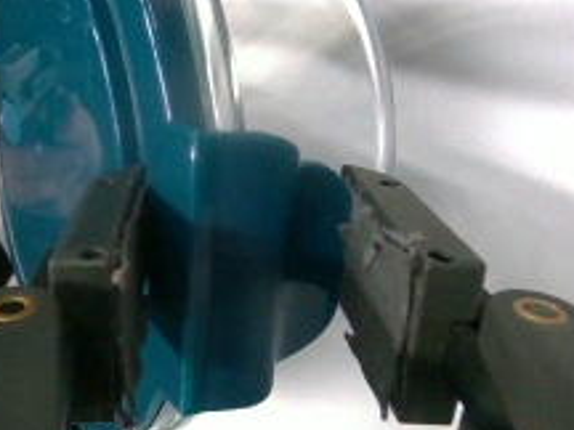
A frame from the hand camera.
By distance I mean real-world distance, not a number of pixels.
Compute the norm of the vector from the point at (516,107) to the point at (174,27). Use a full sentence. A straight line from the point at (516,107) to the point at (174,27) would be 12.2 cm long.
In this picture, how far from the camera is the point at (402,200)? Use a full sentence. From the viewpoint of this photo, the point at (402,200) is 9.1 cm away.
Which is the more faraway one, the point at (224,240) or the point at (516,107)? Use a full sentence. In this photo, of the point at (224,240) and the point at (516,107), the more distant one is the point at (516,107).
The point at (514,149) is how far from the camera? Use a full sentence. The distance between the lens and the point at (514,149) is 17.4 cm.
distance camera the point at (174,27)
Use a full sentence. The range from the camera to the point at (174,27) is 8.7 cm.
